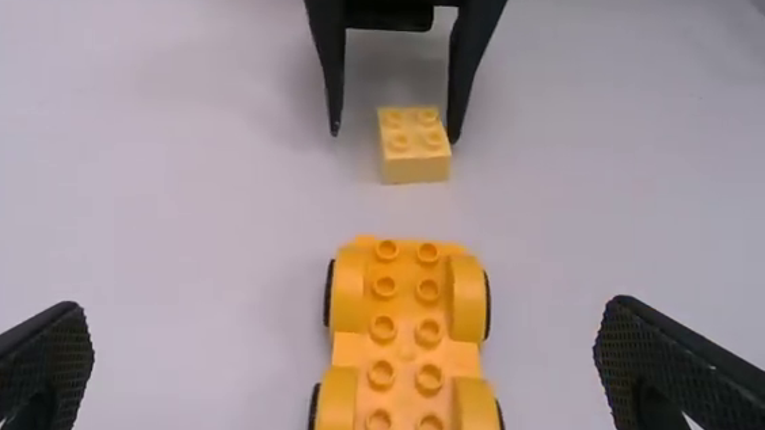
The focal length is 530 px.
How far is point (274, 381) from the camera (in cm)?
19.9
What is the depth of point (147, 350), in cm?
20.8
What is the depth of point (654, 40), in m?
0.346
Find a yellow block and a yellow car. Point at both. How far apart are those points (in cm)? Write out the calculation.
Yellow block: pixel (417, 148), depth ≈ 25.7 cm
Yellow car: pixel (404, 392), depth ≈ 17.6 cm
Gap across the image ≈ 8.1 cm
Depth gap = 25.7 − 17.6 = 8.1 cm
Straight-line distance = √(gap across the image² + depth gap²) = √(8.1² + 8.1²) = 11.5 cm
